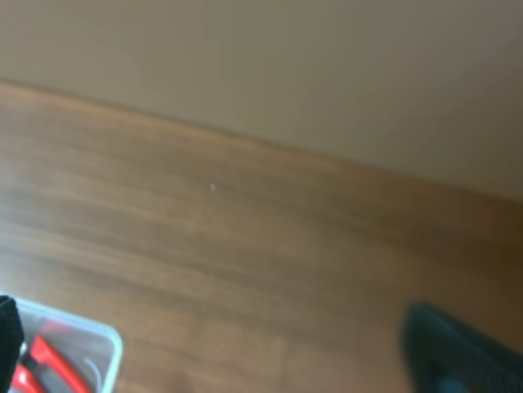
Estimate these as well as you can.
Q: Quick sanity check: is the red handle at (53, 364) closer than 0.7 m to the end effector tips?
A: Yep.
